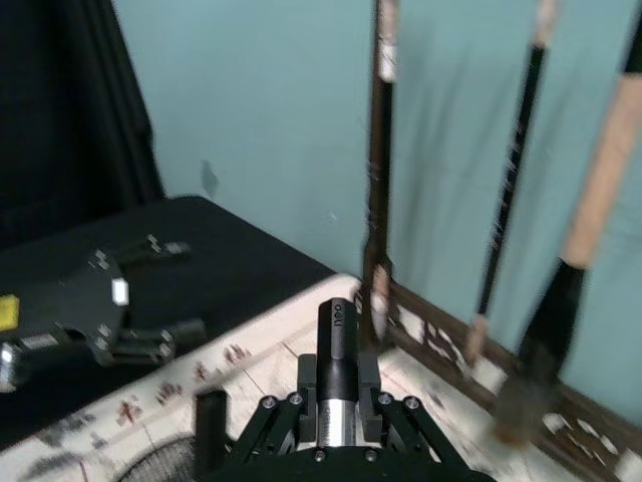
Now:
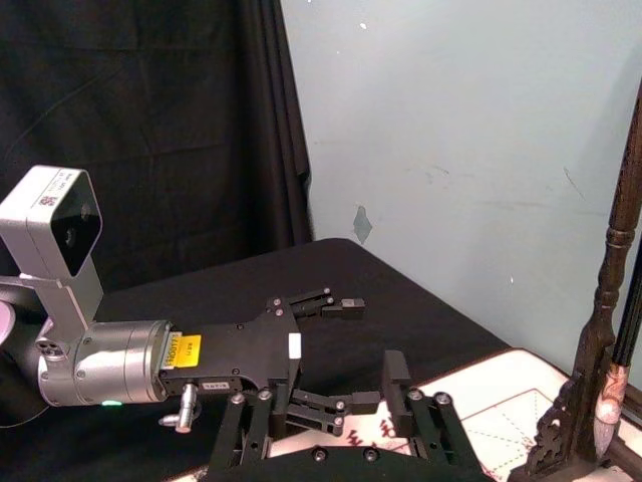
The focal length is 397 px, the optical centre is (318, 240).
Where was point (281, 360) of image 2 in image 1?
[106, 307]
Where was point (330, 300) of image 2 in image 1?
[156, 248]
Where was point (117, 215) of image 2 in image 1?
out of view
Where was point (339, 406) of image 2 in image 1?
[164, 335]
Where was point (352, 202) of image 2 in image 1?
[197, 157]
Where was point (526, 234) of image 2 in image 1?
[338, 175]
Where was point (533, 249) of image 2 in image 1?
[344, 187]
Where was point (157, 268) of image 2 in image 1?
out of view
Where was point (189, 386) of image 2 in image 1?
[6, 345]
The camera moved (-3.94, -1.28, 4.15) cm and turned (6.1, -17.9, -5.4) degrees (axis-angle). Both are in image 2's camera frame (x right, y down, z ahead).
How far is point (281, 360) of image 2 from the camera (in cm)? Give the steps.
Same point in image 1: (106, 307)
Lens distortion: small
With the camera's turn undone = (106, 307) rotated by (-6.1, 17.9, 5.4) degrees = (237, 329)
Parallax in x = 237 - 281 = -44 px
Pixels from centre = 237 - 318 = -81 px
Depth = (focal length · move right - pixels from centre · move ahead) / parallax = (397 · (-3.94) - (-81) · 4.15) / (-44) = (-1564.18 - (-336.15)) / (-44) = -1228.03 / (-44) = 27.9 cm
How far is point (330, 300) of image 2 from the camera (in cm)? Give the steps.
Same point in image 1: (156, 248)
Lens distortion: small
With the camera's turn undone = (156, 248) rotated by (-6.1, 17.9, 5.4) degrees = (286, 280)
Parallax in x = 286 - 330 = -44 px
Pixels from centre = 286 - 318 = -32 px
Depth = (focal length · move right - pixels from centre · move ahead) / parallax = (397 · (-3.94) - (-32) · 4.15) / (-44) = (-1564.18 - (-132.8)) / (-44) = -1431.38 / (-44) = 32.5 cm
